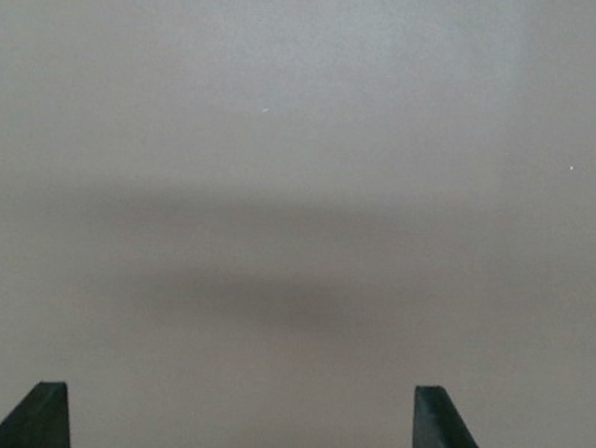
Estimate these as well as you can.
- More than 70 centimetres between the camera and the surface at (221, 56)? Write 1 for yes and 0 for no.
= 0
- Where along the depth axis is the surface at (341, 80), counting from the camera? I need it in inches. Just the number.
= 19.6
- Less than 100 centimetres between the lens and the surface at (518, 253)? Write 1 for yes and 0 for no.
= 1
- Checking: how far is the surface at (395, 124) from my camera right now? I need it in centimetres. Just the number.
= 50.7
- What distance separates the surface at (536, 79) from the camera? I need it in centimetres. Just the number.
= 49.9
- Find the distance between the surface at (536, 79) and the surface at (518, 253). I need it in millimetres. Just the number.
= 154
